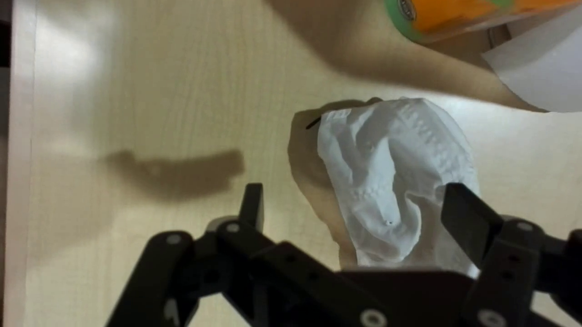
So how far is the point at (148, 268) from the cap at (377, 172)? In mm, please. -> 189 millimetres.
Tell me whether the cap at (377, 172) is closer to the camera than the point at (502, 48). -> Yes.
From where the camera is, is the point at (281, 234) the more distant one compared to the point at (415, 266)? -> Yes.
Tell me how far into the scene the point at (148, 268) sits, measured from the camera. In mm, please. -> 95 millimetres.
Please tell me the depth of the point at (317, 126) as seen from the camera. In mm, please. -> 310 millimetres.
